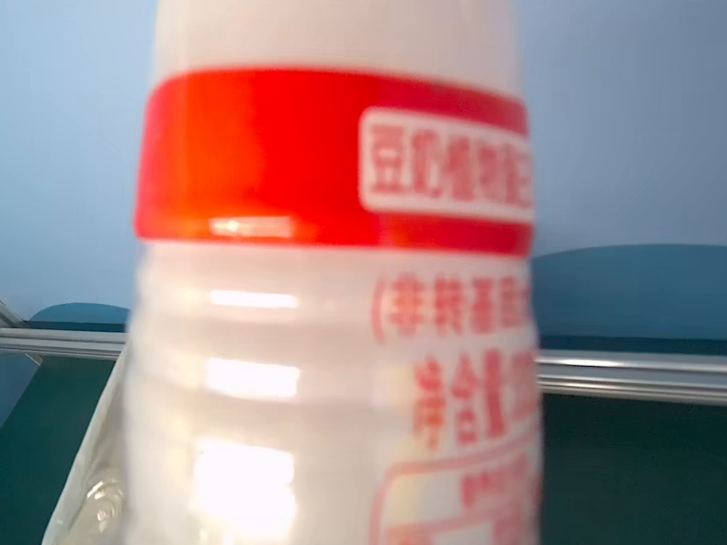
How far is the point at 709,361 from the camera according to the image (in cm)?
45.2

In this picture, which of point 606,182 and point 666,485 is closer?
point 606,182

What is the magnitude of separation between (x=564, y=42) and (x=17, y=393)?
0.93m

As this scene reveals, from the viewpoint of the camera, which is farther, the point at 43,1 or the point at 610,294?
the point at 610,294

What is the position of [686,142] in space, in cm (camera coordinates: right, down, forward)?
(21.1, -8.0, 35.0)

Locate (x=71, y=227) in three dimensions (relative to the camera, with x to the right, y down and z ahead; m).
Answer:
(-0.355, -0.052, 0.533)

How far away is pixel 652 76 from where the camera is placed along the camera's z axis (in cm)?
32.2

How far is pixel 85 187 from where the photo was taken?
48.1 cm

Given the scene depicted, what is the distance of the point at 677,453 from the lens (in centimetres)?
48.4

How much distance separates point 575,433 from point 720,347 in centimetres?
14.5

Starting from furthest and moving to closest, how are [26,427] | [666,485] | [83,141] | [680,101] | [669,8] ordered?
[26,427] → [666,485] → [83,141] → [680,101] → [669,8]

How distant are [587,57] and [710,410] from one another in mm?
369

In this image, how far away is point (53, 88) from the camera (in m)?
0.40

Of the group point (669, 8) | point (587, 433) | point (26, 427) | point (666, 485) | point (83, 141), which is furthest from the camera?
point (26, 427)

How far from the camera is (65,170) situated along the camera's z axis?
468 mm

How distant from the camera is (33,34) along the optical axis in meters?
0.36

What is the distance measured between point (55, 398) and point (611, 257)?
0.83m

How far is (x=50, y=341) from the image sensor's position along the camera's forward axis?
0.71m

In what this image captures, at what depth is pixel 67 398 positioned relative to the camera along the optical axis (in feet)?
2.42

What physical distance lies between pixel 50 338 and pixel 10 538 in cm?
28.2

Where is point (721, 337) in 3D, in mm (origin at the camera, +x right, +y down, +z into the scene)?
(322, 58, 474)

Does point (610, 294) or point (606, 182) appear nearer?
point (606, 182)

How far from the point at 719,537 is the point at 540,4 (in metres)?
0.43
